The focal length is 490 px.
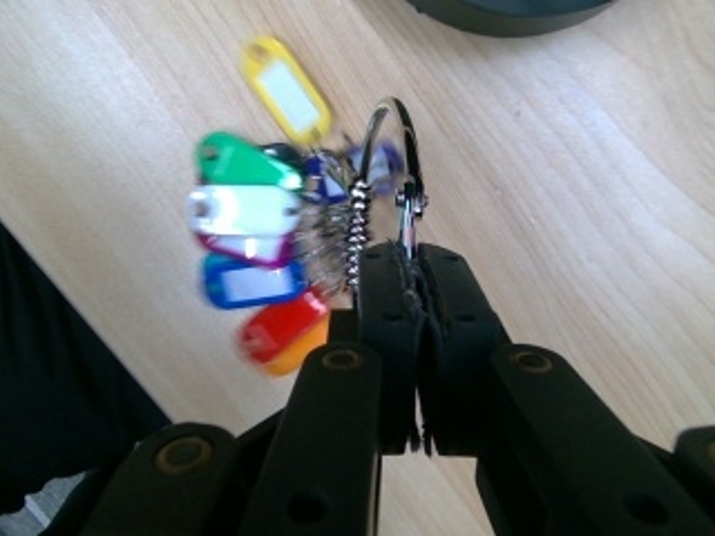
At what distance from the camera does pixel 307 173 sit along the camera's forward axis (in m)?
0.212

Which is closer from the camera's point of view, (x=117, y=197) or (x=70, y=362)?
(x=117, y=197)

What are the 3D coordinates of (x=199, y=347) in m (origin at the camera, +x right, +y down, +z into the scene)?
(-0.077, 0.039, 0.241)

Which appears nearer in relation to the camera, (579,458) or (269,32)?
(579,458)

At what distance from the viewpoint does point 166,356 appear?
24.1 cm

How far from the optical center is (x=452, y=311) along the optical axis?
0.272 ft

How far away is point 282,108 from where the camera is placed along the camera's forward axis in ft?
0.707

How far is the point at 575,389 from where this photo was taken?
6.6 centimetres

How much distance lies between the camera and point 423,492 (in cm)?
25.4

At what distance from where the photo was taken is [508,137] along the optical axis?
21.9cm

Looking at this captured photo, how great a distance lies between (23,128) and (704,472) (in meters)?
0.267

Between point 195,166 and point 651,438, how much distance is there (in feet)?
0.872

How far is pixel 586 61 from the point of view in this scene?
8.27 inches

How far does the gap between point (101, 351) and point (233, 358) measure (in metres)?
0.091

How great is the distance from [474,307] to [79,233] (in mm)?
210

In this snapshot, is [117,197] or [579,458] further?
[117,197]

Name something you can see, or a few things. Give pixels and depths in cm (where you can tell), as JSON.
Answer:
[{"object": "key ring", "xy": [394, 168]}, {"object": "coloured key tags", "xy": [258, 251], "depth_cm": 21.0}]

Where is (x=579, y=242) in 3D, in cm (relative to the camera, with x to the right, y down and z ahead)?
(10.5, -1.2, 22.7)
